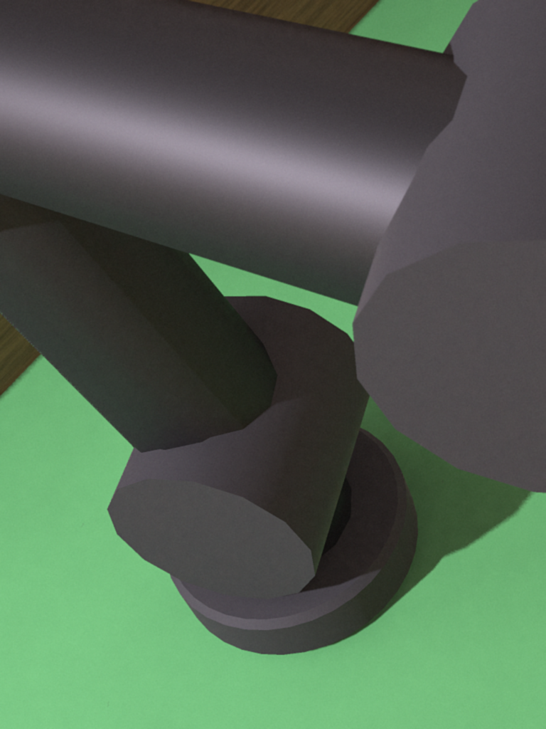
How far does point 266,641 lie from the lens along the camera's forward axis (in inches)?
25.74

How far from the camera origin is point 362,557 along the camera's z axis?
2.132 ft

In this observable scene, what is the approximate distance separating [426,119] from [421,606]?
0.37m

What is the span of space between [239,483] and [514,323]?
10.75 inches

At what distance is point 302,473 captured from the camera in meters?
0.59

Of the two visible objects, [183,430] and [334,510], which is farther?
[334,510]

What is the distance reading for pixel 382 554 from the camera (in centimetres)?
64.8

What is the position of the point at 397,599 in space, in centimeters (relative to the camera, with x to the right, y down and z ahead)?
(6.8, 12.7, 66.8)

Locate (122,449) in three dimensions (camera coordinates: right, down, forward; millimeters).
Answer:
(-98, 56, 807)

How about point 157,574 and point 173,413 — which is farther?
point 157,574

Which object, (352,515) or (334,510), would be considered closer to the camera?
(334,510)

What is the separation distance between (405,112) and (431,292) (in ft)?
0.21

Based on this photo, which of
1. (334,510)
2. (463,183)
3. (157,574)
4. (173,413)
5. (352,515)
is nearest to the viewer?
(463,183)

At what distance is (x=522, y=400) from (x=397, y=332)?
4.0 cm

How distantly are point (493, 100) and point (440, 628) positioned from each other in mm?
379

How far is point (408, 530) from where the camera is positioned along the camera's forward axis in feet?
2.19

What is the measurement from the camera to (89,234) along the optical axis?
51.7 cm

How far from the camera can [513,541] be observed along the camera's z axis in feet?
2.19

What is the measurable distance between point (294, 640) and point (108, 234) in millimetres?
251

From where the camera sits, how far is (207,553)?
621mm

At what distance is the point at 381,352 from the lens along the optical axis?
34.2 centimetres

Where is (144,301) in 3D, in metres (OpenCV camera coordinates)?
(-0.056, -0.028, 0.540)

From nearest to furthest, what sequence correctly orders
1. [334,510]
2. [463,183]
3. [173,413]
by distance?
[463,183], [173,413], [334,510]
